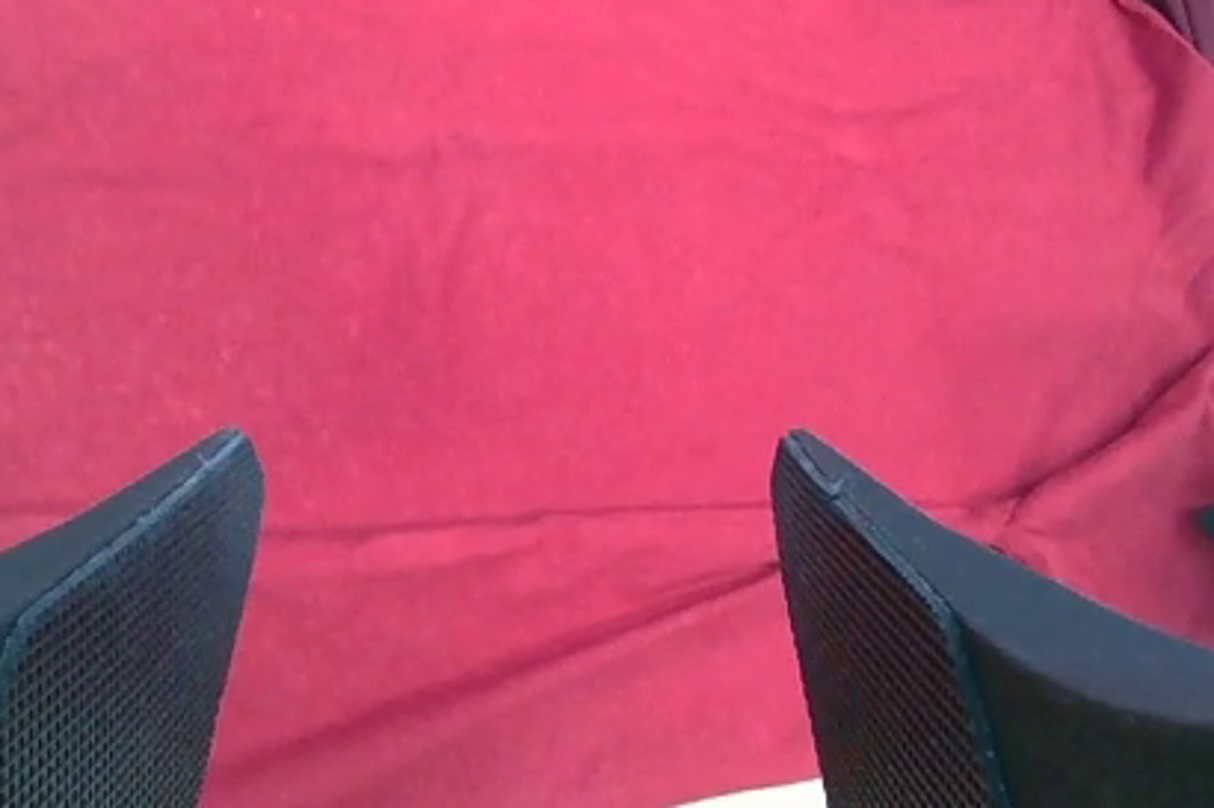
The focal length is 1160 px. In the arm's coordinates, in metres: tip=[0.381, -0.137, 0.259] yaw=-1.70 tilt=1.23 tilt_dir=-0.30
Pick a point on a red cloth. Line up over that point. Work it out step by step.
Red cloth: pixel (507, 190)
Where the gripper would land: (219, 589)
Offset right in the image ~ 0.094 m
Offset up in the image ~ 0.149 m
Image right, in the arm's axes = (cos(yaw), sin(yaw)) = (cos(-1.70), sin(-1.70)) = (-0.129, -0.992)
Image up, in the arm's axes = (-sin(yaw), cos(yaw)) = (0.992, -0.129)
Move = offset right * image right + offset up * image up = 0.094 * (-0.129, -0.992) + 0.149 * (0.992, -0.129) = (0.136, -0.112) m
Target = tip + move = (0.381, -0.137) + (0.136, -0.112) = (0.517, -0.249) m
Length of the move = sqrt(0.136**2 + (-0.112)**2) = 0.176 m
Lined up before the move (within 0.02 m)? 0.176 >= 0.02, so no
